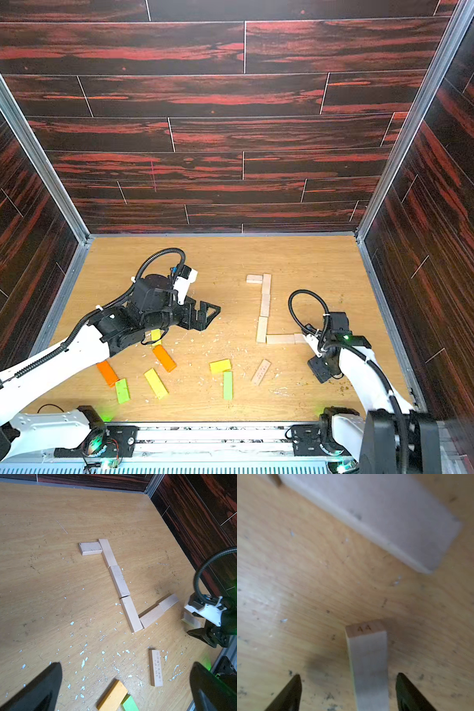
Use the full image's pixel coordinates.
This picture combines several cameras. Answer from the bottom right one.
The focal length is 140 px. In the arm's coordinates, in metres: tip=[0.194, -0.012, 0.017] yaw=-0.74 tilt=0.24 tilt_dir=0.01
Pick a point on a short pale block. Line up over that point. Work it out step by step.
Short pale block: pixel (368, 673)
Where the gripper would land: (343, 670)
Error right in the image ~ 0.014 m
Error up in the image ~ 0.007 m (measured parallel to the ground, though from here the point appears below the landing spot)
Image right, in the arm's axes = (cos(yaw), sin(yaw)) = (cos(-0.74), sin(-0.74)) = (0.738, -0.674)
Image up, in the arm's axes = (-sin(yaw), cos(yaw)) = (0.674, 0.738)
Move = error right * image right + error up * image up = 0.014 * (0.738, -0.674) + 0.007 * (0.674, 0.738) = (0.015, -0.004) m
Target = tip + move = (0.194, -0.012) + (0.015, -0.004) = (0.209, -0.016) m
Distance to move = sqrt(0.015**2 + (-0.004)**2) = 0.016 m
Lined up before the move (within 0.02 m)? 0.016 < 0.02, so yes
